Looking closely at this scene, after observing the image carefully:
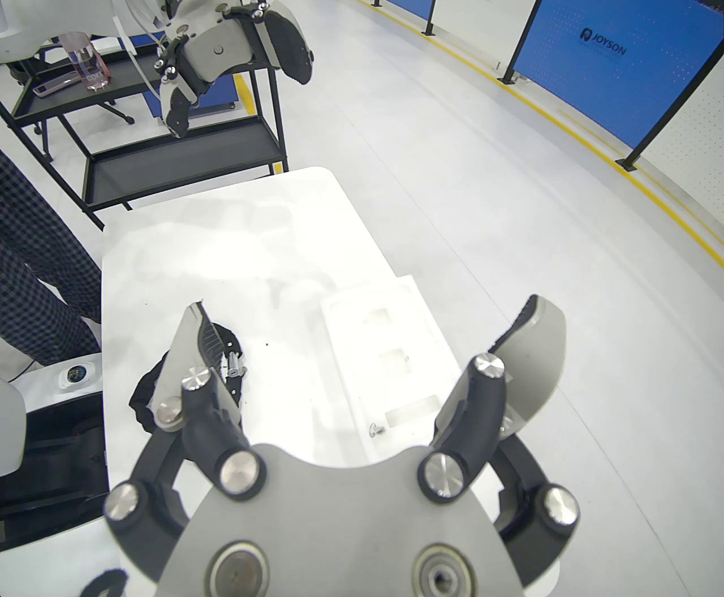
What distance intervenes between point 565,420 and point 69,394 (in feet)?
5.412

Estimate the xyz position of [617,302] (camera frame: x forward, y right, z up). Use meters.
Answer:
(1.320, 1.413, -0.077)

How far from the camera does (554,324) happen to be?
8.6 cm

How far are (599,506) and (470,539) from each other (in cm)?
140.7

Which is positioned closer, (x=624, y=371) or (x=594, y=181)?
(x=624, y=371)

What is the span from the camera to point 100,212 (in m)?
1.355

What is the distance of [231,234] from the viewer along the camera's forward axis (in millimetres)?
647

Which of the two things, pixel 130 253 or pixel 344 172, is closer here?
pixel 130 253

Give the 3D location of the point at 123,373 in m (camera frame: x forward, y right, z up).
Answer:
(0.472, -0.411, -0.156)

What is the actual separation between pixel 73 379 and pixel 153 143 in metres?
0.938

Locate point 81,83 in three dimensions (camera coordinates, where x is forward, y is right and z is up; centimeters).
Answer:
(72.2, -80.2, 61.4)

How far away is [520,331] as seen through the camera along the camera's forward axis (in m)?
0.086

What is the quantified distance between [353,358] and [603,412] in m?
1.230

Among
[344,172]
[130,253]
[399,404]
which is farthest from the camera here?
[344,172]

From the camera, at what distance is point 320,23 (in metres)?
3.216

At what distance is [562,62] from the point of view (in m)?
2.155

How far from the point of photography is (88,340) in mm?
860

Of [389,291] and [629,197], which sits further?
[629,197]

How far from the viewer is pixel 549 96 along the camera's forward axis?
252.2cm

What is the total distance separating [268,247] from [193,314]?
21.68 inches

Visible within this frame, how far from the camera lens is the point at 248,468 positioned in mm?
57

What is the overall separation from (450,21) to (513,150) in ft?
7.486

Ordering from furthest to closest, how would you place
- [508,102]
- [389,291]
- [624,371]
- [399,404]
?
1. [508,102]
2. [624,371]
3. [389,291]
4. [399,404]
